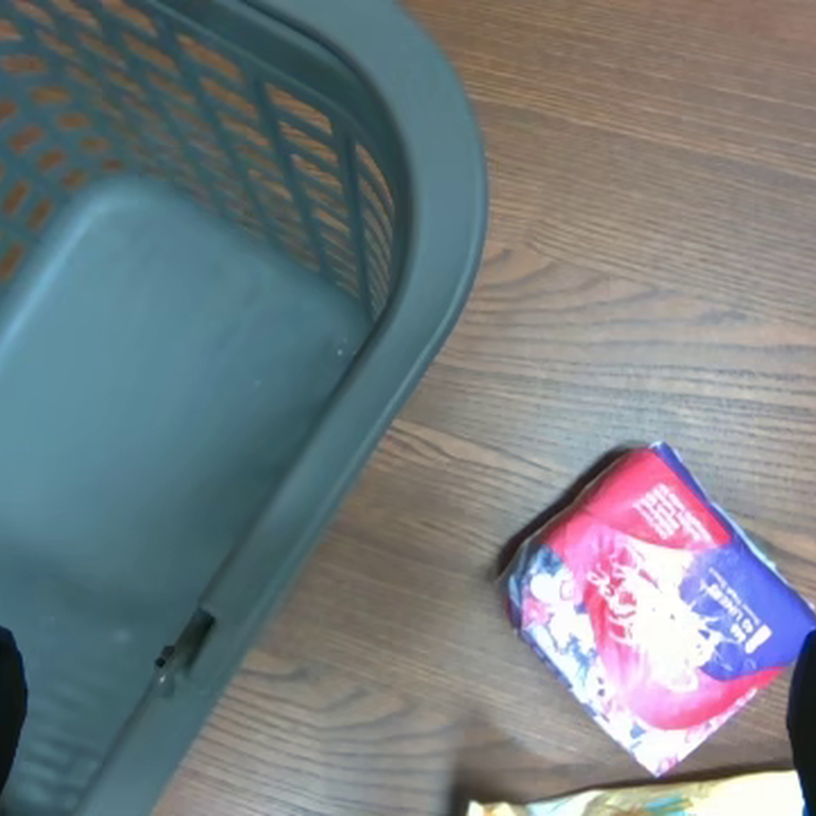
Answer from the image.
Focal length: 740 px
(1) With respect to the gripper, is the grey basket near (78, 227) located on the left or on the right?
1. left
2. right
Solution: 1
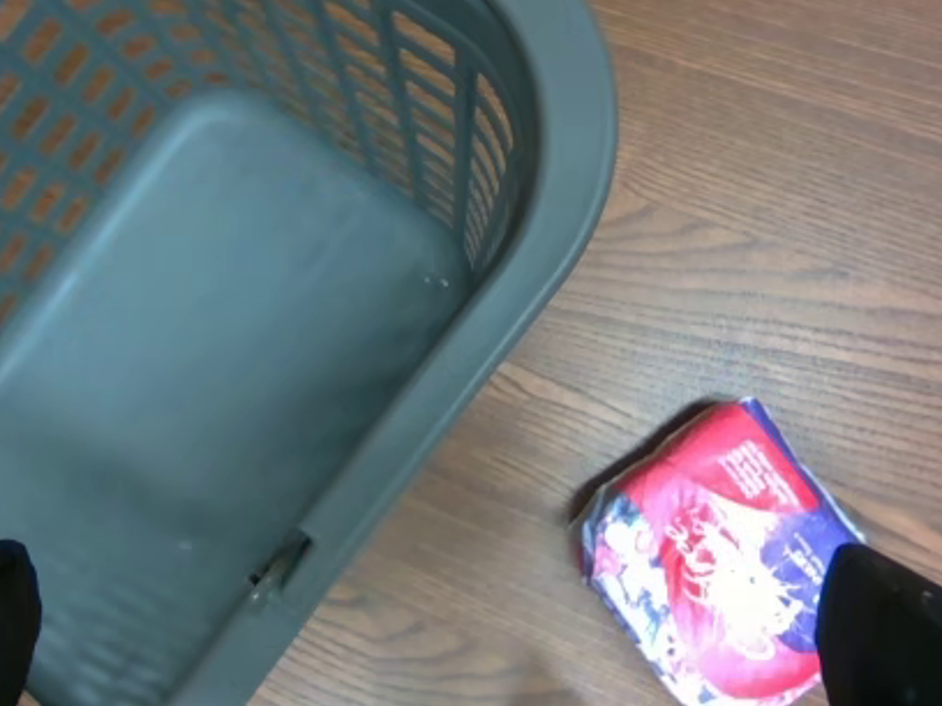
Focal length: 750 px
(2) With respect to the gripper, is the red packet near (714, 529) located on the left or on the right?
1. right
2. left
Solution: 1
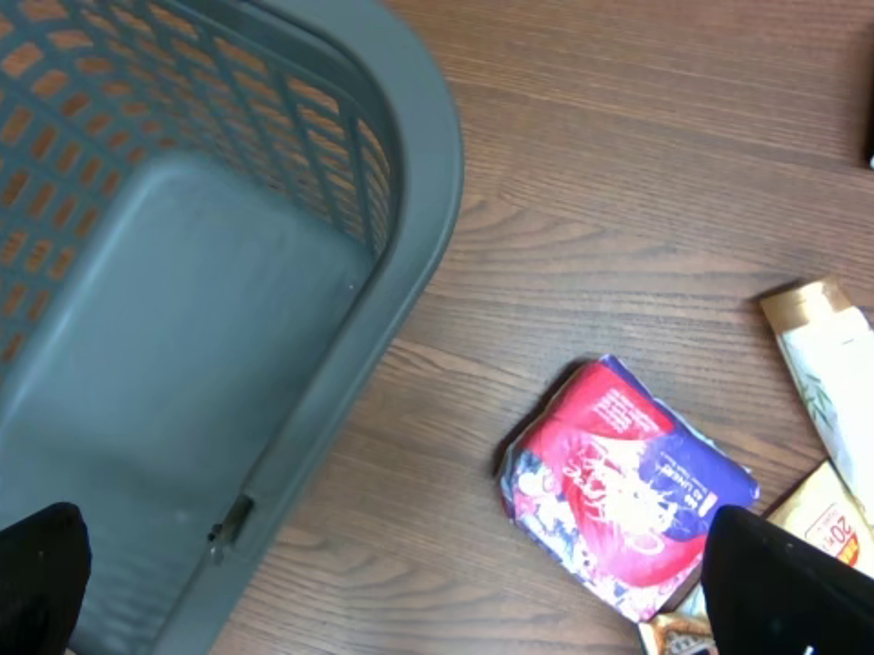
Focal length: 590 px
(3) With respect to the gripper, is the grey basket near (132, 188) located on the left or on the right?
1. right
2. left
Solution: 2
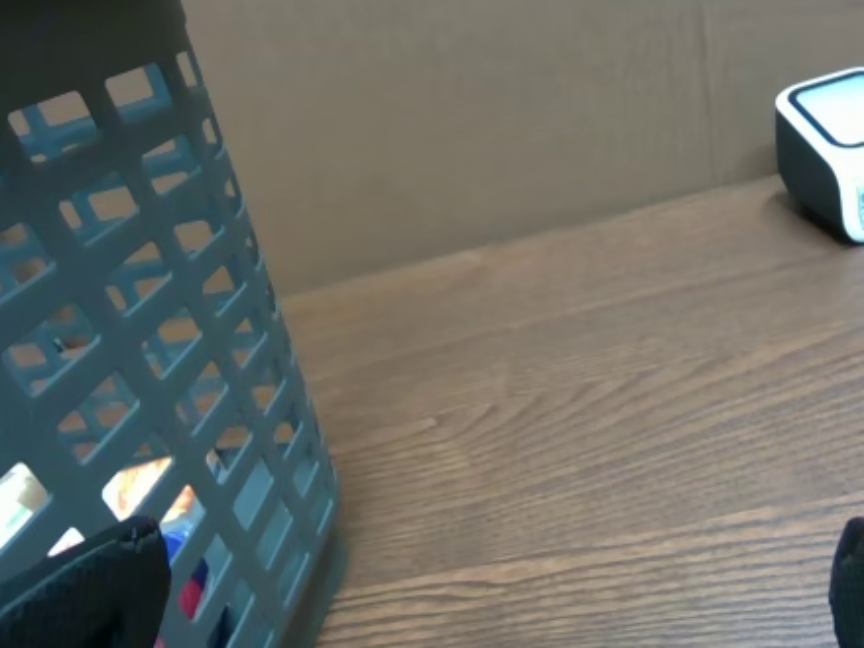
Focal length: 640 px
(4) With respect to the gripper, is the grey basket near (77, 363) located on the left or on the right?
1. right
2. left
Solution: 2
